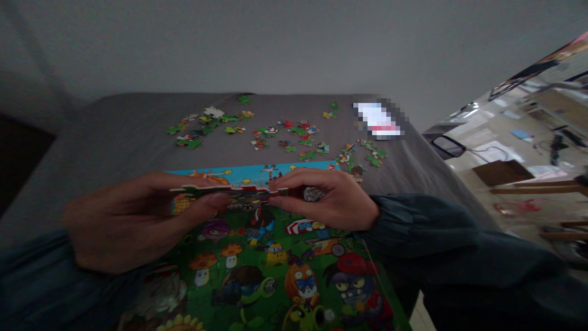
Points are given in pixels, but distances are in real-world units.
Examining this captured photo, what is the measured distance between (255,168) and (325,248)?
0.624ft

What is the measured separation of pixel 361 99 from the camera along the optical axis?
41.9cm

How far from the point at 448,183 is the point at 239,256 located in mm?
411

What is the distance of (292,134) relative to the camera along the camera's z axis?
12.24 inches

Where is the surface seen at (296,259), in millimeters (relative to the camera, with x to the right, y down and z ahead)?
(-2, 159, 188)

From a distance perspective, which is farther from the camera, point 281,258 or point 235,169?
point 235,169

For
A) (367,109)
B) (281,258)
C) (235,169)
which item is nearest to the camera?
(281,258)

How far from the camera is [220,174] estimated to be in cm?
24.1

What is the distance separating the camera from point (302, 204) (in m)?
0.14

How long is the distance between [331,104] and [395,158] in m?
0.24

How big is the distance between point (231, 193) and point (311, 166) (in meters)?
0.18

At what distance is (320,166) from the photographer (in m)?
0.28

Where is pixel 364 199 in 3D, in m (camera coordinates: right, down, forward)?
(0.067, 0.045, 0.148)

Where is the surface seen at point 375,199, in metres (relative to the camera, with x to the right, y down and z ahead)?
(0.090, 0.052, 0.171)

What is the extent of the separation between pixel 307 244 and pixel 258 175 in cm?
15.2

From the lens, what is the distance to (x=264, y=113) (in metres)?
0.33

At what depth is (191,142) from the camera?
0.854 ft

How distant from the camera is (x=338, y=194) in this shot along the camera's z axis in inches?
5.58

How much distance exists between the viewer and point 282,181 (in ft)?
0.50

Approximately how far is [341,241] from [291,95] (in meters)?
0.43

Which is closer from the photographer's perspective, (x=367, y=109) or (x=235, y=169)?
(x=235, y=169)

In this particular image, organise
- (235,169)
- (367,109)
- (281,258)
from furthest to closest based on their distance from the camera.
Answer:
1. (367,109)
2. (235,169)
3. (281,258)
